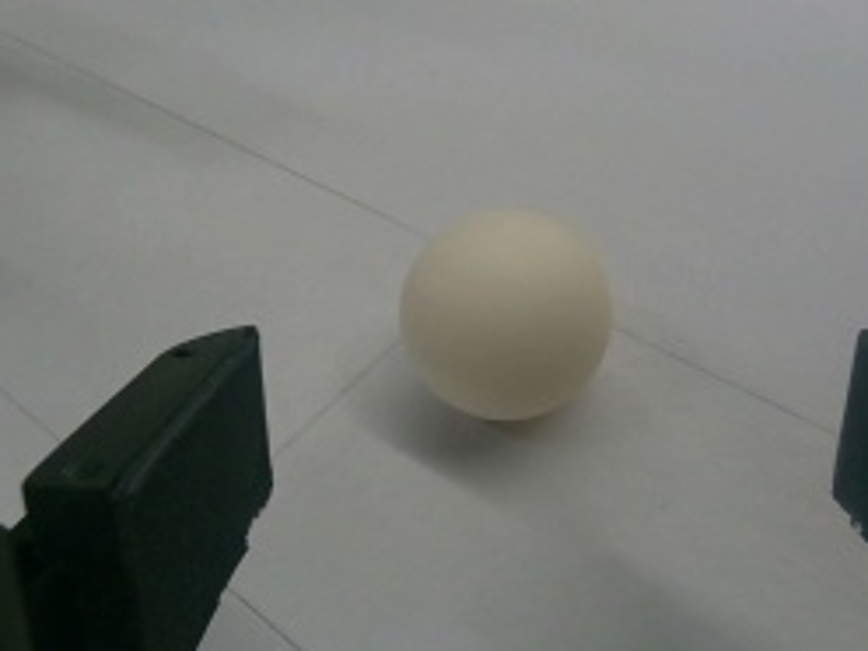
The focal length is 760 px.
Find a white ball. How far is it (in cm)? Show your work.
Position in the image: (505, 302)
Endpoints: (400, 315), (610, 315)
Size in the image = 610 - 400 = 210 px
Actual size ≈ 3.8 cm
Distance = focal length * actual size / size in the image = 760 * 3.8 / 210 = 13.8 cm
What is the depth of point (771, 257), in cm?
18.6
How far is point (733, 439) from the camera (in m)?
0.151
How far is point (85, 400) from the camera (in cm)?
16.1
